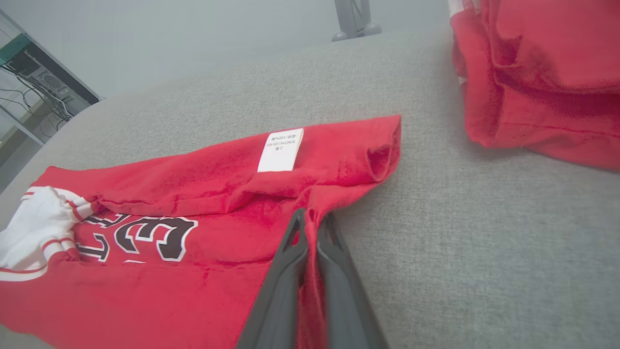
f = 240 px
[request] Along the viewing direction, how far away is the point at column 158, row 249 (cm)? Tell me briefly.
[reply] Approximately 15.7 centimetres.
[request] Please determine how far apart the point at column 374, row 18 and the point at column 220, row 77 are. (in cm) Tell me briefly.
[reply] Around 38.7 centimetres.
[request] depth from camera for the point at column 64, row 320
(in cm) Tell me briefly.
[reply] Maybe 14.5 centimetres.
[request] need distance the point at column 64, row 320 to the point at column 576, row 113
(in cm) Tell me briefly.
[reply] Roughly 31.9 centimetres in a straight line.
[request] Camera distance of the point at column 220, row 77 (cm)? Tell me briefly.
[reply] The depth is 33.5 centimetres.
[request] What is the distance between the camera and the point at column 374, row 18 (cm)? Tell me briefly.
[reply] I'd say 51.9 centimetres.
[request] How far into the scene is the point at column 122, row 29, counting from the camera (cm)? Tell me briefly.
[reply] The depth is 63.4 centimetres.
